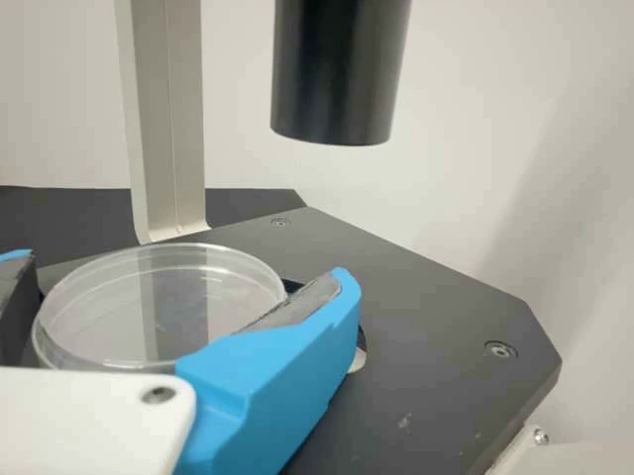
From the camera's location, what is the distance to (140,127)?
0.752 ft

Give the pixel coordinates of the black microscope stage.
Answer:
(426, 337)

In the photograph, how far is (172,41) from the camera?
0.22 meters

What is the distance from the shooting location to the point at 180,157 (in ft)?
0.83

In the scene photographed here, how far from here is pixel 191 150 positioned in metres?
0.26

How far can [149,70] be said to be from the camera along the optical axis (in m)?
0.22

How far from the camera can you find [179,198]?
261 mm

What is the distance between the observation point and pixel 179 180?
257mm

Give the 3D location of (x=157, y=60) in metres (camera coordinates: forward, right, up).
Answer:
(0.223, -0.082, 0.090)

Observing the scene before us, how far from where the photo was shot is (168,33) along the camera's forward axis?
0.728 ft

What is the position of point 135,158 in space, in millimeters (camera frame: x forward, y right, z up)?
(241, -101, 43)
